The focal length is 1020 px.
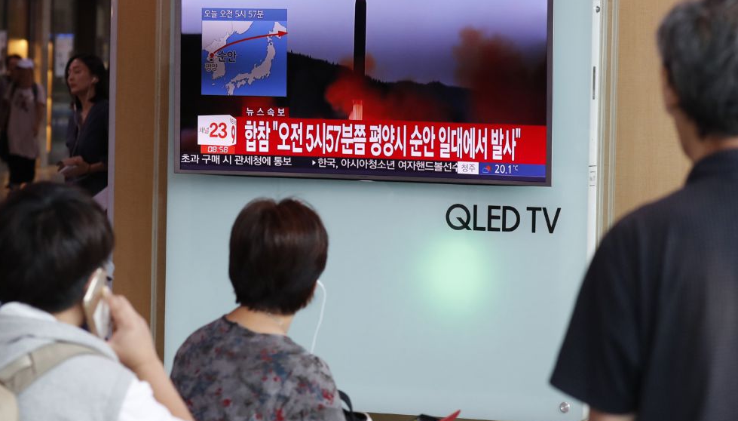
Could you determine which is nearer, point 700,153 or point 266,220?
point 700,153

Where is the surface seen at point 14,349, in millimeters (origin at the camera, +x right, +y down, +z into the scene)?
(-508, 199, 1466)

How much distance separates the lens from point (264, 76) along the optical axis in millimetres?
3748

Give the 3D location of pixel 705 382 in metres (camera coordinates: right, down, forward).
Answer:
(0.44, 0.22, 1.31)

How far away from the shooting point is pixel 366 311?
380 centimetres

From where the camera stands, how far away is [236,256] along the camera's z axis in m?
2.06

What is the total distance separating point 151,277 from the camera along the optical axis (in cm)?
418

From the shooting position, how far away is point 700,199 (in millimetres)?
1339

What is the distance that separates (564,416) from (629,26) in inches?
57.5

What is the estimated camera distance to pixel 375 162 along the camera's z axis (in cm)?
368

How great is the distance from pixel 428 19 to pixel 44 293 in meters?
2.30

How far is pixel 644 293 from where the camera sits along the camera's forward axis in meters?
1.33

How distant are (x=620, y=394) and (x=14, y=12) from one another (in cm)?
1679

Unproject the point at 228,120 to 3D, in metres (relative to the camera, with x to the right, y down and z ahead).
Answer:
(-0.52, -0.34, 3.79)

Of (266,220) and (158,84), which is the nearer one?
(266,220)

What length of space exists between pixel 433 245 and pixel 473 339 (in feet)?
1.23

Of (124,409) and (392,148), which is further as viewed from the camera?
(392,148)

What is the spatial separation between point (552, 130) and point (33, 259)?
2.37 meters

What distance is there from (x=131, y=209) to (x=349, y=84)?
1.16 metres

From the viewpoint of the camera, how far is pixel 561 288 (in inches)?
144

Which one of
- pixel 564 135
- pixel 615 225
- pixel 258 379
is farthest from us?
pixel 564 135

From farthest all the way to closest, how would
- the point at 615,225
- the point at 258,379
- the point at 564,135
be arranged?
the point at 564,135, the point at 258,379, the point at 615,225

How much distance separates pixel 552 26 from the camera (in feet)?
11.5
